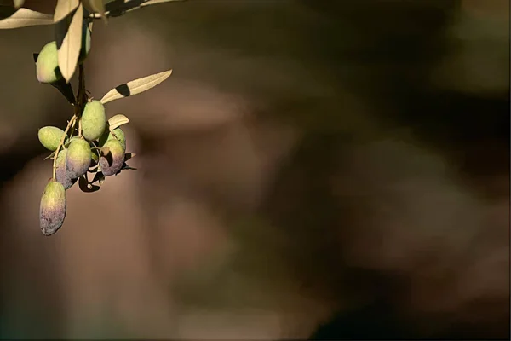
- I need the width of the small unripe olive at [52, 207]. In cm, please. Answer in a sentence.
- The small unripe olive at [52, 207] has a width of 1.0 cm.
- Estimate the real-world distance between the thin stem at [60, 145] and the small unripe olive at [52, 207]. In cm, please. Answer in a sentence.
- Between the thin stem at [60, 145] and the small unripe olive at [52, 207], the distance is 2.5 cm.
- how long is the thing, the small unripe olive at [52, 207]
In cm, please. Answer in a sentence.
- The overall length of the small unripe olive at [52, 207] works out to 2.1 cm.
